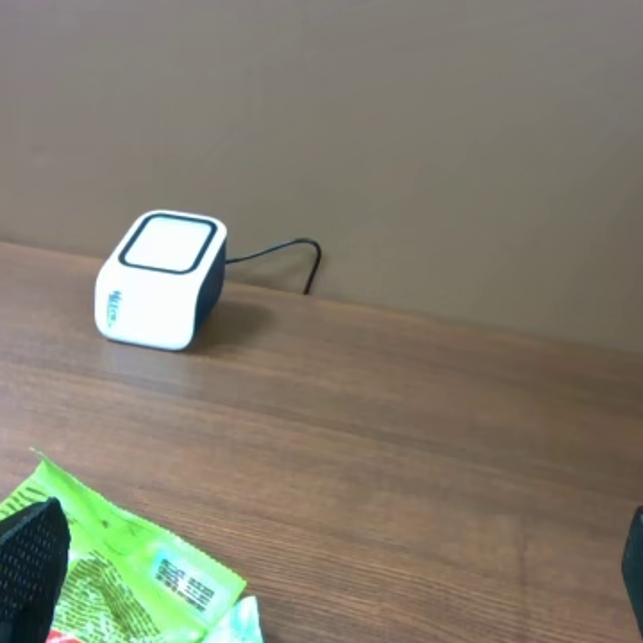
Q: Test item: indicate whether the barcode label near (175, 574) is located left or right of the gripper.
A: left
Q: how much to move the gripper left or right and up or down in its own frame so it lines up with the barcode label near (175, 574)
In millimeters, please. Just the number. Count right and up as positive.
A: [-79, -146]
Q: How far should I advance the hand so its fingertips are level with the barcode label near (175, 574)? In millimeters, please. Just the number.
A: 120
